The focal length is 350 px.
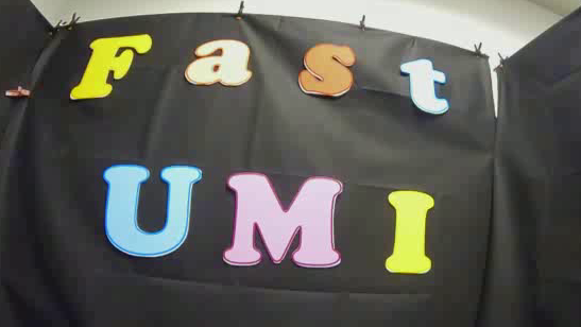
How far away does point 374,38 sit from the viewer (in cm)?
130.2

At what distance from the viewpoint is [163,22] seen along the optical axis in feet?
4.055

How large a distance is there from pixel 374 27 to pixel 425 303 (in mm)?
1259

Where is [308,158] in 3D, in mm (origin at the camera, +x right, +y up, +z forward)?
(55, 18, 1088)

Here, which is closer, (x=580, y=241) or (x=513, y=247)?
(x=580, y=241)

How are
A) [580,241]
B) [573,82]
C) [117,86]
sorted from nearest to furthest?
[580,241]
[573,82]
[117,86]

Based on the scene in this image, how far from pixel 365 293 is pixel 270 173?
0.506 metres

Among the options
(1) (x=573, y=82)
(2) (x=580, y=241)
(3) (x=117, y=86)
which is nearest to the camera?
(2) (x=580, y=241)

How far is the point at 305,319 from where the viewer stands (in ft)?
2.963

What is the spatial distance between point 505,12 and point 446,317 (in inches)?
81.60

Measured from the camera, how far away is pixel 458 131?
1.192 meters

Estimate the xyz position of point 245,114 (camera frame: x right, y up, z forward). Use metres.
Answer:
(-0.148, 0.186, 1.122)

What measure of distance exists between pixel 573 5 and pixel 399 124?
2.135 meters

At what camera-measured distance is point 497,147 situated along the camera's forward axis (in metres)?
1.176

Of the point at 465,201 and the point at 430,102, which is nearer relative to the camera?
the point at 465,201

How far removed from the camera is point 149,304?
880 millimetres

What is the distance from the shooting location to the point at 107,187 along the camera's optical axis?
99.2 centimetres

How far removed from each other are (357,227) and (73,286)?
93.1 cm

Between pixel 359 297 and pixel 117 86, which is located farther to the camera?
pixel 117 86

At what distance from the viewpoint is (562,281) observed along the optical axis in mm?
697

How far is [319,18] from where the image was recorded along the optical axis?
1324 millimetres

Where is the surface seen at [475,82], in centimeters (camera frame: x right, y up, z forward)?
(74.7, 42.7, 129.0)

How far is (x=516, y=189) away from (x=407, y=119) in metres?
0.480
